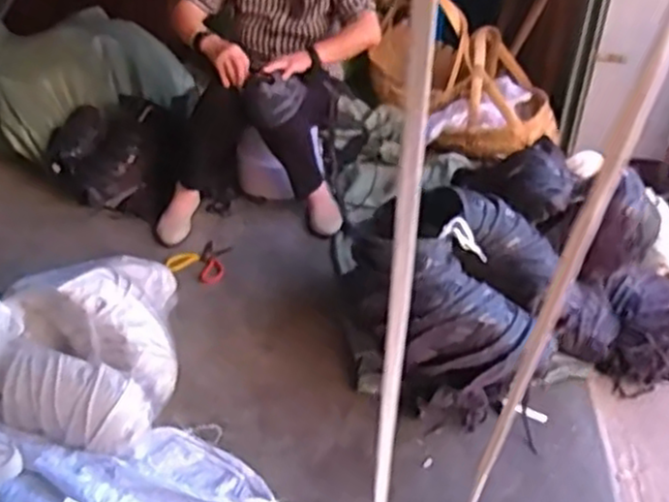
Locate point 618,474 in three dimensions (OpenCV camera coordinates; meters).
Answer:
(0.530, 0.417, 1.380)

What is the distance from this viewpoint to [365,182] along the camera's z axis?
2.15 meters

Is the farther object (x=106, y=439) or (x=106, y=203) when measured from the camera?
(x=106, y=203)

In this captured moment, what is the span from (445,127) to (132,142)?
0.94 metres

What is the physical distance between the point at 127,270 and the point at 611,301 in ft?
3.44

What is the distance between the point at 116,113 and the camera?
83.47 inches

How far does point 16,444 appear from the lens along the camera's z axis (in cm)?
126.9

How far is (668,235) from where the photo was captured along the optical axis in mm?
1874

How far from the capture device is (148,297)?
4.835 feet

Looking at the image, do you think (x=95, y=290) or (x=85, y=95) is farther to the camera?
(x=85, y=95)

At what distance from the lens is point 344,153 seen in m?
2.28

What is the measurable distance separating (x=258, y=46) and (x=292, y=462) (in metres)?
1.08

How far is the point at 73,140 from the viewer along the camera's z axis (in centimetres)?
189.7

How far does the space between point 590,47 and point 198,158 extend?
124.5cm

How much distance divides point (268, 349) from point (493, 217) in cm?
56.1

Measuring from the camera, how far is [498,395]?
56.46 inches

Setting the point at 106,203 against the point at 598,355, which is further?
the point at 106,203

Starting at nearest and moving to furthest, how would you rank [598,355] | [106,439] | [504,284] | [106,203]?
[106,439] < [504,284] < [598,355] < [106,203]

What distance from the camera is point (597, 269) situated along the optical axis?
5.208 feet

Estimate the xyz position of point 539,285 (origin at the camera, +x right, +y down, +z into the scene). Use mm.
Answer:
(382, 64, 1369)

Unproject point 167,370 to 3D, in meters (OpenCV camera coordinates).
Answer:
(-0.321, 0.230, 1.381)

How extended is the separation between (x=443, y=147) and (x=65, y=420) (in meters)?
1.40

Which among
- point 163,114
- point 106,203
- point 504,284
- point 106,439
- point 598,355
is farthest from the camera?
point 163,114
